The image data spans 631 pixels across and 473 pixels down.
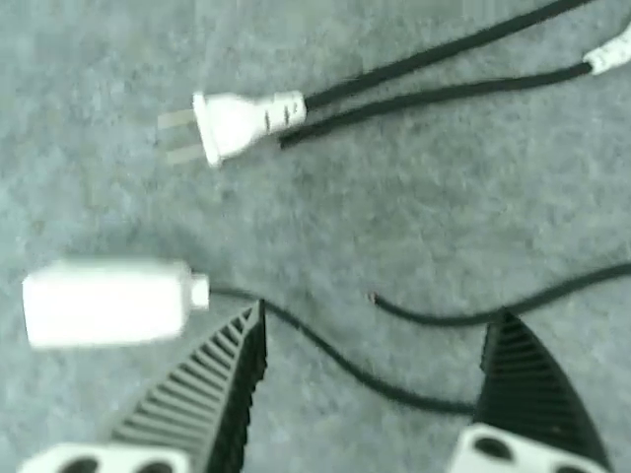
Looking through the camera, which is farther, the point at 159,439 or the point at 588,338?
the point at 588,338

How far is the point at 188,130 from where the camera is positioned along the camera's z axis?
171 mm

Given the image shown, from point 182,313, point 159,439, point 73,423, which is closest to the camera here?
point 159,439

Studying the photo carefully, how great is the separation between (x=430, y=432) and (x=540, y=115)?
139mm

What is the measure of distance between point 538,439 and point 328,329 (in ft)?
0.360

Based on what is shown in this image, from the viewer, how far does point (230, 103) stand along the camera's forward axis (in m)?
0.154

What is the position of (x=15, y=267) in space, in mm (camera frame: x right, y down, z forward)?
(-113, 11, 169)

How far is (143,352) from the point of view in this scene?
17.5cm

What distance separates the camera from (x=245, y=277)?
17.7 cm

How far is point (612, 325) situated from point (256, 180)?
0.538 ft

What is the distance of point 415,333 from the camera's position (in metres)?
0.185

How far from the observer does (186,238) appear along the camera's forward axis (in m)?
0.174

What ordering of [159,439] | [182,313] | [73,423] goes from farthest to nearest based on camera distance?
[73,423], [182,313], [159,439]

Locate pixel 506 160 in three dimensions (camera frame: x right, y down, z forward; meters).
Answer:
(0.079, -0.032, 0.184)

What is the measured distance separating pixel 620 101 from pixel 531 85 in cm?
4.2

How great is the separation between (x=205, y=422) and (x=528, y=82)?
17.4cm

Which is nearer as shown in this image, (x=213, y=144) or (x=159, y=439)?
(x=159, y=439)

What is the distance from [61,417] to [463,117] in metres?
0.199

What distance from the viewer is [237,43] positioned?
0.170 metres

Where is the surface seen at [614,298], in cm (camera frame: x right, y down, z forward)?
(12.9, 2.6, 19.2)

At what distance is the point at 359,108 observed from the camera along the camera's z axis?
0.174 meters

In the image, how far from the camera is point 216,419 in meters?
0.082

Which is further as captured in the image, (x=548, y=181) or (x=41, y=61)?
(x=548, y=181)
